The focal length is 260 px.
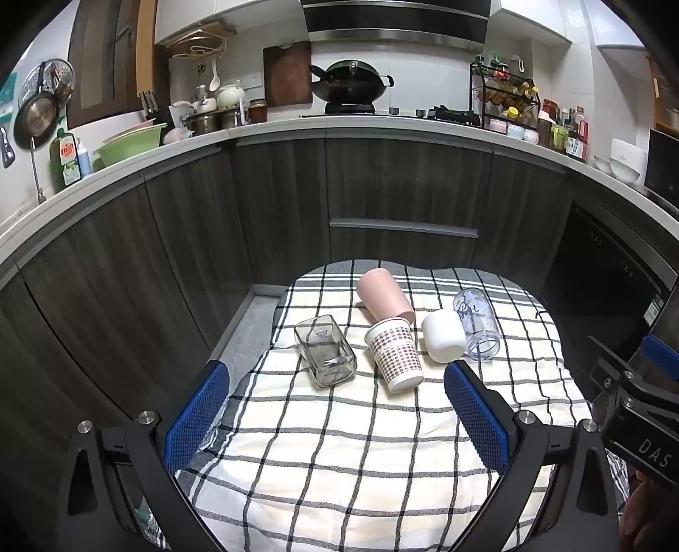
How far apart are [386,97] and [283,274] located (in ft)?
3.55

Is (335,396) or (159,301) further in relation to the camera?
(159,301)

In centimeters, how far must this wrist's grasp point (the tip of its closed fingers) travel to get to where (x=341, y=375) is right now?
24.1

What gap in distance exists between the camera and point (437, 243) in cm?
96.6

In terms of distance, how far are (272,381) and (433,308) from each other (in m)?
0.33

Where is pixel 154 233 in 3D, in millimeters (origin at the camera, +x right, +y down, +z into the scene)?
(-489, -146, 565)

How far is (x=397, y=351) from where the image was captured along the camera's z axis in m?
0.34

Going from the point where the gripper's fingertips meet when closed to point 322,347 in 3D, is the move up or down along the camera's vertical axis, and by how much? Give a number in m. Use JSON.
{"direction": "down", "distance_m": 0.048}

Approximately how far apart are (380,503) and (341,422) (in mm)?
125

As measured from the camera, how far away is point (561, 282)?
79.4cm

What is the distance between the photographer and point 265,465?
263mm

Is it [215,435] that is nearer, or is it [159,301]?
[215,435]

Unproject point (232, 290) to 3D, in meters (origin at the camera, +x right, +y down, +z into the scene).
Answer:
(-0.441, 0.010, 1.040)

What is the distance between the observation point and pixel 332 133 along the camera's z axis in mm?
779

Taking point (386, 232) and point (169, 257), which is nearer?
point (169, 257)

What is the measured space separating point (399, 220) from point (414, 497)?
2.923 feet

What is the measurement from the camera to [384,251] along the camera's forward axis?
3.384 ft

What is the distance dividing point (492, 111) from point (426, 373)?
55.90 inches

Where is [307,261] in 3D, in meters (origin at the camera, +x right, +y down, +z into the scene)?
(-0.127, -0.116, 1.119)

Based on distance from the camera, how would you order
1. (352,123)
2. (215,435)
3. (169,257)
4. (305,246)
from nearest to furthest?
(215,435) → (169,257) → (352,123) → (305,246)

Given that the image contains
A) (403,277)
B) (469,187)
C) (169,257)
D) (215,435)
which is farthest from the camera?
(469,187)

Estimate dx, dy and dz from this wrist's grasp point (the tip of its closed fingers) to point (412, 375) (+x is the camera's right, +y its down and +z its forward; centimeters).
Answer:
(10.0, 8.1, 19.0)

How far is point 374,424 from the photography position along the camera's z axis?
1.025ft

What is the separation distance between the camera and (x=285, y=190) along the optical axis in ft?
3.07

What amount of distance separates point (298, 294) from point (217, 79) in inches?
55.14

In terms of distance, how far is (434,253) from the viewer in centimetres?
99.5

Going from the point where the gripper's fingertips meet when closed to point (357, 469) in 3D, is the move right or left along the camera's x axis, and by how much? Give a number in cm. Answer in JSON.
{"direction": "right", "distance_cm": 2.5}
